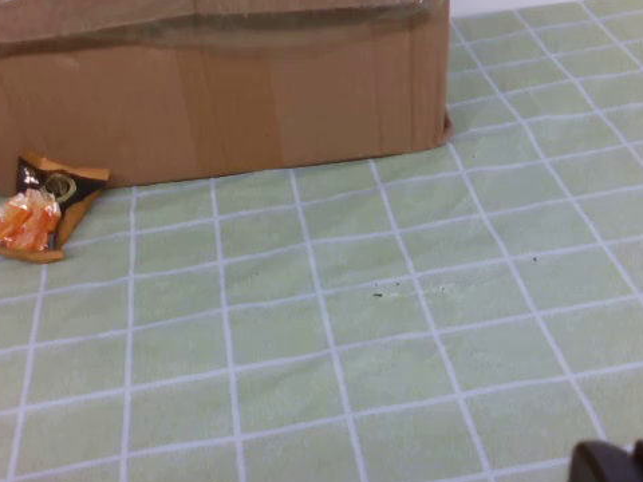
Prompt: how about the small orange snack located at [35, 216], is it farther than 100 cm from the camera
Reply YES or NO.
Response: NO

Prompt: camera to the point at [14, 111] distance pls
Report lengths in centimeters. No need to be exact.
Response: 45 cm

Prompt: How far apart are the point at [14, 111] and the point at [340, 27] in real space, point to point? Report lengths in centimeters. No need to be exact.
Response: 19 cm

